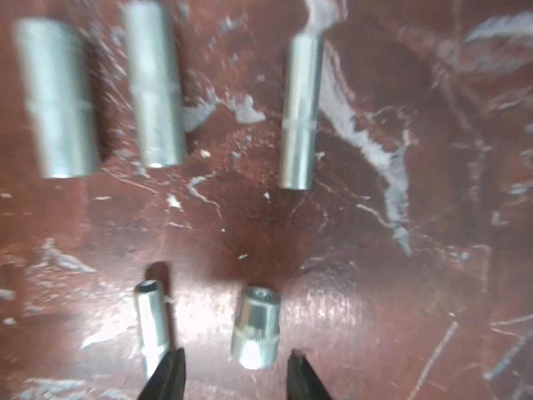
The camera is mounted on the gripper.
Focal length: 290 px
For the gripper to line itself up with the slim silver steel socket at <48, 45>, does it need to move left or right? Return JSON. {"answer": "left"}
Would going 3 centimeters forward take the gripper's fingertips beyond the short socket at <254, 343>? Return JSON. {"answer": true}
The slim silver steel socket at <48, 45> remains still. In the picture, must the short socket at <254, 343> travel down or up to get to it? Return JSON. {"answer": "up"}
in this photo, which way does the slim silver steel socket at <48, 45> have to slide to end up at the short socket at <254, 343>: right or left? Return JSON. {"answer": "right"}
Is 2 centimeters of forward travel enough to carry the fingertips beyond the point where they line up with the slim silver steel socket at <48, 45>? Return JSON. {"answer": false}
